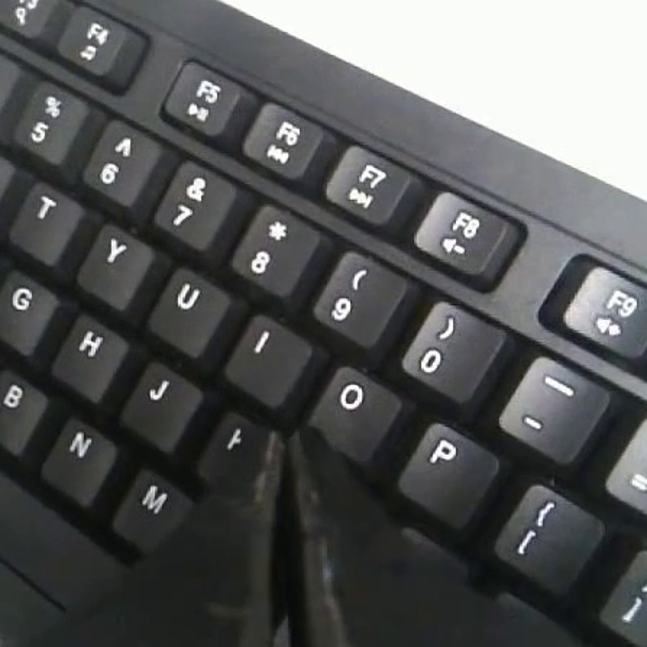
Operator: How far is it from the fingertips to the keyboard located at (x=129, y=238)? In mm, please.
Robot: approx 66 millimetres
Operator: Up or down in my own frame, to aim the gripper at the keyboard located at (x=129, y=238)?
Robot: up
